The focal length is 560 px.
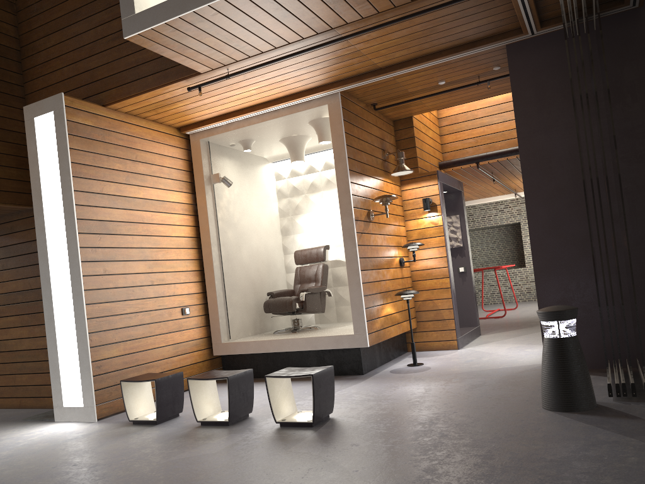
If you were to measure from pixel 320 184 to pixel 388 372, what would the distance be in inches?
120

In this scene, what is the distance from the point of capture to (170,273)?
20.5 feet

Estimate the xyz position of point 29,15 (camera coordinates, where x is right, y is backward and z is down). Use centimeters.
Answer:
(-321, -612, -279)

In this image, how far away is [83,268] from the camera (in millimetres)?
5210

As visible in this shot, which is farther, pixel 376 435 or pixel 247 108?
pixel 247 108

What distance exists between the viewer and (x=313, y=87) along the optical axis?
19.0 ft

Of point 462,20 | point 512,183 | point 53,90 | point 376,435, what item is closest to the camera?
point 376,435

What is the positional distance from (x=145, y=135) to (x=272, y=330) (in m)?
3.04

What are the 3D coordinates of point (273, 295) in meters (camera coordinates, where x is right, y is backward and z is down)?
(-0.64, -7.28, 0.34)

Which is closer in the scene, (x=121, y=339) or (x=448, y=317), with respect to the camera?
(x=121, y=339)

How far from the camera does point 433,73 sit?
578 cm

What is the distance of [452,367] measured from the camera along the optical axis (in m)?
5.91

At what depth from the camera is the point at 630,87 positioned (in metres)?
4.79

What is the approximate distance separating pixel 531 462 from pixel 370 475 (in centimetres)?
83

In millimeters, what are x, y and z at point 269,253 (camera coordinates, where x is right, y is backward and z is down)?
(-745, -7809, -236)

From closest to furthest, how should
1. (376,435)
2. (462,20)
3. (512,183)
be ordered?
1. (376,435)
2. (462,20)
3. (512,183)

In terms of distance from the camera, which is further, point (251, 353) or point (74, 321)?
point (251, 353)

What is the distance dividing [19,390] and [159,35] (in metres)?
4.40

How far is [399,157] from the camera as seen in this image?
6800 millimetres

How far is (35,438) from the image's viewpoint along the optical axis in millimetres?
4751

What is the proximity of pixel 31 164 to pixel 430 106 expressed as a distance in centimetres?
454

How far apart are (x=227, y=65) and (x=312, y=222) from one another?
127 inches

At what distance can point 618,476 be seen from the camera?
2.55 meters
